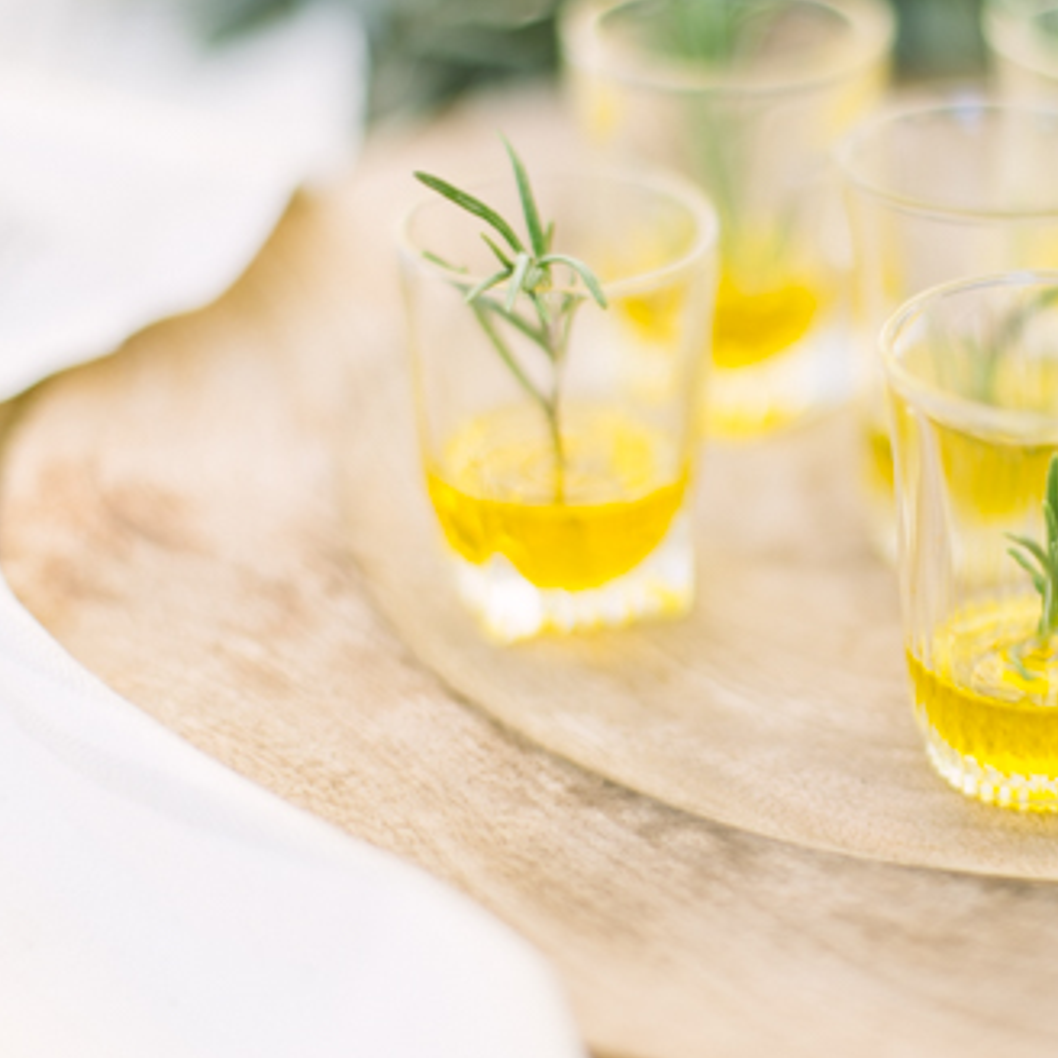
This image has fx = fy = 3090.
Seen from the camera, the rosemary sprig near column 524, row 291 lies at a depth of 0.44 m.
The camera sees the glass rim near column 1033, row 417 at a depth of 0.40 m.
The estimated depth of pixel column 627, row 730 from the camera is 0.44 m.
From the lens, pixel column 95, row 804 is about 0.42 m away.
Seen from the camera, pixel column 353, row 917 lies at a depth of 0.39 m.
